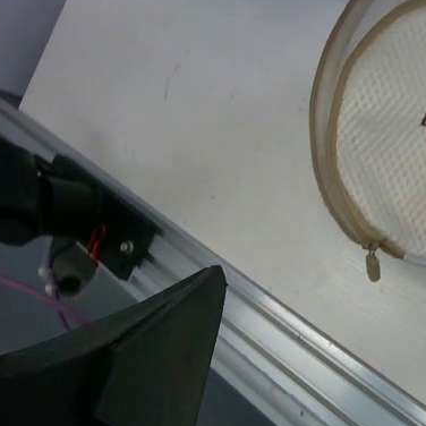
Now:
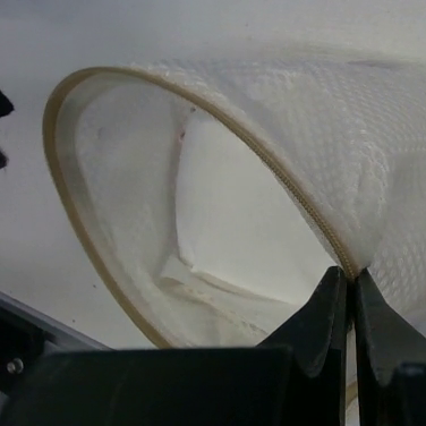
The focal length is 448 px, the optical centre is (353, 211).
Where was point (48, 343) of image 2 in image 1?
[157, 236]
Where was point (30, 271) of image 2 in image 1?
[158, 176]
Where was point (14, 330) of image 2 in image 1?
[132, 219]
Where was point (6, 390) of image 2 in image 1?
[108, 267]
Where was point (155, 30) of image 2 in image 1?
[328, 13]
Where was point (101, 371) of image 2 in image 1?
on the gripper
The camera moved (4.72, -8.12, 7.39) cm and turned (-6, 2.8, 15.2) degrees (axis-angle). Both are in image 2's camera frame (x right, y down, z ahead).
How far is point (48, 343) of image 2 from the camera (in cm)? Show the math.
In image 1: (157, 236)
Lens distortion: too large to triangulate
Depth: about 39.2 cm
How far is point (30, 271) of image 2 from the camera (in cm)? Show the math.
In image 1: (158, 176)
Lens distortion: too large to triangulate
Depth: about 39.9 cm
